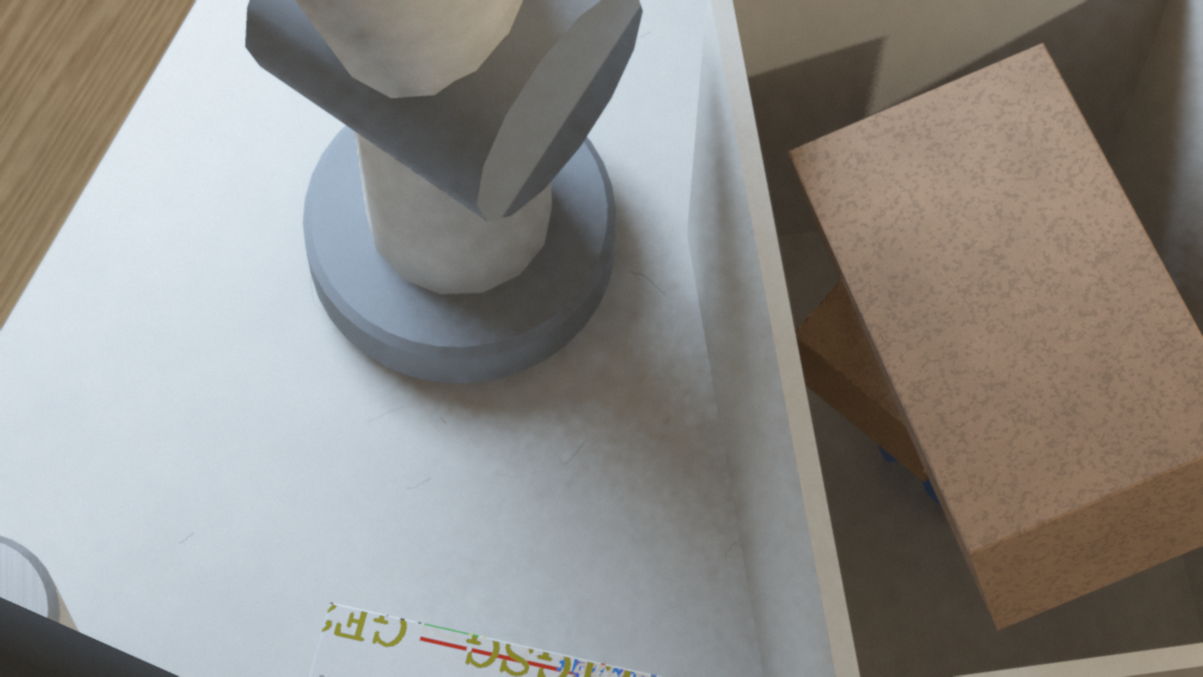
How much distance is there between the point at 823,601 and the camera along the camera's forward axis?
995mm

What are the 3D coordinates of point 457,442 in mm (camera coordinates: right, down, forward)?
(-65, 46, 1256)

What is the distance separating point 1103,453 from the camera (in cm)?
98.7

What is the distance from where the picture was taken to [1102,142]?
125.7cm

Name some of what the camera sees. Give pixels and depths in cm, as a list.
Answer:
- box (1019, 331): 102.4 cm

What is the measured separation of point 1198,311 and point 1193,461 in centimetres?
19.7

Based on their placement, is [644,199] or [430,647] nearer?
[430,647]

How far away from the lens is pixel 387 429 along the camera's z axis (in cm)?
125.8

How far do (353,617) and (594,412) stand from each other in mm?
281

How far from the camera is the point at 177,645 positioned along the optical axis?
1.215 metres

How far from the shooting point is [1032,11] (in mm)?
1140

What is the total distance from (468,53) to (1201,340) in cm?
28.7

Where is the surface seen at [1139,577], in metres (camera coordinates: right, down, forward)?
(0.236, 0.105, 1.229)

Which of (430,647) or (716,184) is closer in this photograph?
(430,647)

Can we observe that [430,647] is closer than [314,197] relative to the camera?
Yes

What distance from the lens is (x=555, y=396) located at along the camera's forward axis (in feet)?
4.152

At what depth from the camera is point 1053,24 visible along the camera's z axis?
1.152 m

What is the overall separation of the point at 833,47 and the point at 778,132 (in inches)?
2.76
